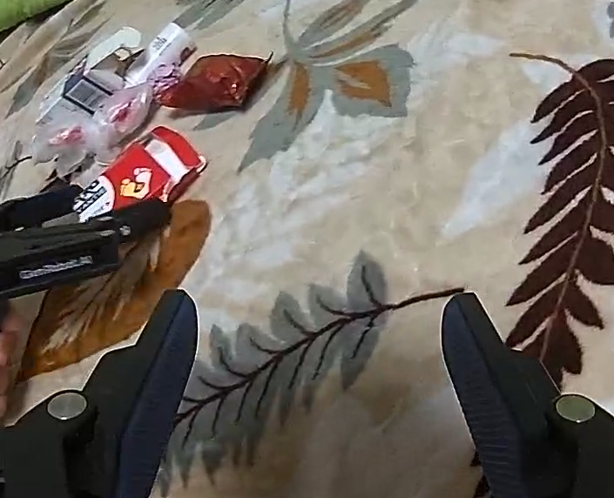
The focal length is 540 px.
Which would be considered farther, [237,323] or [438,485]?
[237,323]

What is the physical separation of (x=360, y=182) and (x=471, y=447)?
5.48 inches

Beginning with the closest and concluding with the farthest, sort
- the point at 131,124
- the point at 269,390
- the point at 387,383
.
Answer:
the point at 387,383
the point at 269,390
the point at 131,124

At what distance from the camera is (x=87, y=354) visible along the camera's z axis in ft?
0.947

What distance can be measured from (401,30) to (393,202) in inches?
5.11

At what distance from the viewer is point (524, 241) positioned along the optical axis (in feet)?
0.681

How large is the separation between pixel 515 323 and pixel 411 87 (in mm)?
148

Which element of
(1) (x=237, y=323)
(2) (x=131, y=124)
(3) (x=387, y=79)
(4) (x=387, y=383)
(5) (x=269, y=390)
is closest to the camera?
(4) (x=387, y=383)

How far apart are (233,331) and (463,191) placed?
0.411 feet

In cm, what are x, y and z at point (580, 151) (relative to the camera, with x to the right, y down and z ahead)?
(12.1, -4.0, 21.2)

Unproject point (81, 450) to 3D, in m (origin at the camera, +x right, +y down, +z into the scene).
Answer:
(-0.037, 0.035, 0.079)

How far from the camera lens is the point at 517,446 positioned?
0.260ft

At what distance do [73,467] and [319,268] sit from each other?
0.594 feet

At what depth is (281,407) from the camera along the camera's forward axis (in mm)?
225

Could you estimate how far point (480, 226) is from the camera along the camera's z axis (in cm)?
22.1

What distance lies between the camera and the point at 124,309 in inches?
11.56

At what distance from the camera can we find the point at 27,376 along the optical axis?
0.303 metres

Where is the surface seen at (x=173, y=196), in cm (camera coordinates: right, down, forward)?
(-8.3, -3.1, 32.4)

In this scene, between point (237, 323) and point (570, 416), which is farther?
point (237, 323)

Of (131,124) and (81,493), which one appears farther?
(131,124)

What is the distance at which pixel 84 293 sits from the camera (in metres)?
0.316

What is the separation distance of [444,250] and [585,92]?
0.106 m

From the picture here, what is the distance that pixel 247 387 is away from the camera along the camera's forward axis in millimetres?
236
